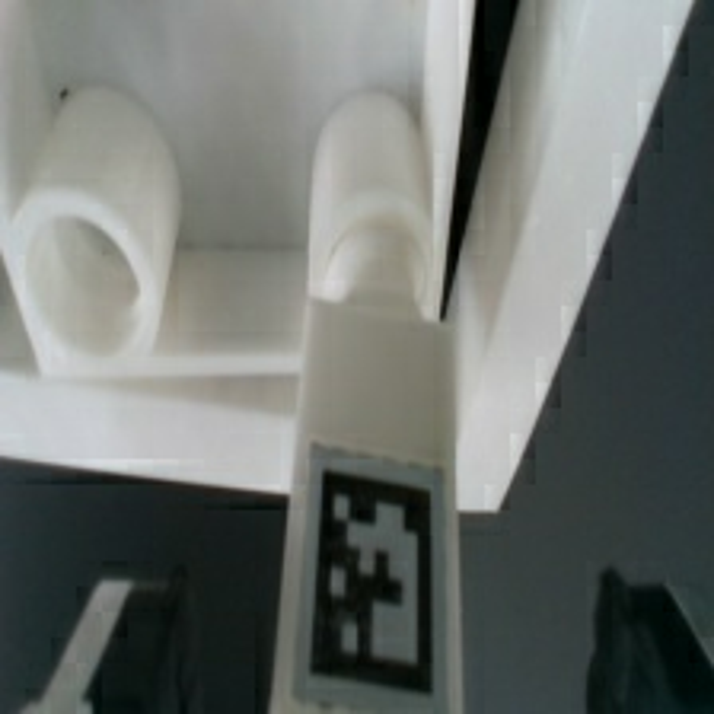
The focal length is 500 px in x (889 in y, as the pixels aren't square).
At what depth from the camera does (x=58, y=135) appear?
0.118 m

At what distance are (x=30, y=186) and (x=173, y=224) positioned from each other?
3.2cm

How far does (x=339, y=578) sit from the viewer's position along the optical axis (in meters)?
0.089

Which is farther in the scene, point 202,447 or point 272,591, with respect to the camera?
point 272,591

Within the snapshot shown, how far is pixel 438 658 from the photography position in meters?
0.087

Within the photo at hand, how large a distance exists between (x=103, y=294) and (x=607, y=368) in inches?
6.45

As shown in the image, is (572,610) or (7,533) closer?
(7,533)

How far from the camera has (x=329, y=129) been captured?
0.131 meters

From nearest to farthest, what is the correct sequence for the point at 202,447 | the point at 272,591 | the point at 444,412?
the point at 444,412 < the point at 202,447 < the point at 272,591

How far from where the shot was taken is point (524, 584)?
0.773ft

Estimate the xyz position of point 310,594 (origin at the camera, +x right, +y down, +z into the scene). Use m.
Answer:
(-0.009, 0.024, 0.088)

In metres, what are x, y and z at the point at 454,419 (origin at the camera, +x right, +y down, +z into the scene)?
(0.019, 0.008, 0.102)

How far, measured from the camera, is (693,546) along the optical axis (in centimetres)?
23.1

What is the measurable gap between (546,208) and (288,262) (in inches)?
2.84

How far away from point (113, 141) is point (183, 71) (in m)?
0.019

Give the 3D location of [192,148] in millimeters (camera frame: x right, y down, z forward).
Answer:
(-45, -31, 135)

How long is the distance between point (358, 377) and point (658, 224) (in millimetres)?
110

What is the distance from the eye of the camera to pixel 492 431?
0.146m

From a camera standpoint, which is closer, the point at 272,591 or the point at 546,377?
the point at 546,377

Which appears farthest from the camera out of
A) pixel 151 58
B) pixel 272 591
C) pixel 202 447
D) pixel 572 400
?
pixel 272 591

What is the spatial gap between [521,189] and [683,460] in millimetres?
134

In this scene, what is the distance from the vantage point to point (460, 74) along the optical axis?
10.4 cm

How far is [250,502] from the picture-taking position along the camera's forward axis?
0.201 m
